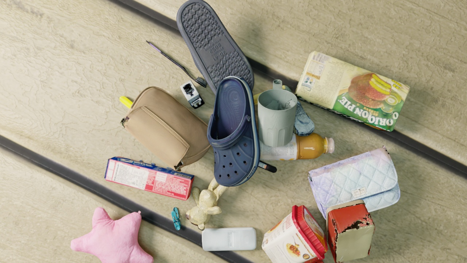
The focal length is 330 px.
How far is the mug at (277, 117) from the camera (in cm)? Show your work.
Edge pixels: (277, 79), (277, 147)
Real size ~ 15.2 cm
Size in the image = 147 - 79 = 68 px
Depth = focal length * real size / size in the image = 330 * 15.2 / 68 = 73.8 cm
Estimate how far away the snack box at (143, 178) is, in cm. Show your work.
Edge pixels: (106, 166), (191, 188)
Real size ~ 21.4 cm
Size in the image = sqrt((191 - 106)**2 + (188 - 166)**2) = 88 px
Depth = focal length * real size / size in the image = 330 * 21.4 / 88 = 80.2 cm
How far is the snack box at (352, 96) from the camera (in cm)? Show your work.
Edge pixels: (302, 73), (401, 110)
Real size ~ 24.9 cm
Size in the image = sqrt((401 - 302)**2 + (110 - 73)**2) = 106 px
Depth = focal length * real size / size in the image = 330 * 24.9 / 106 = 77.5 cm
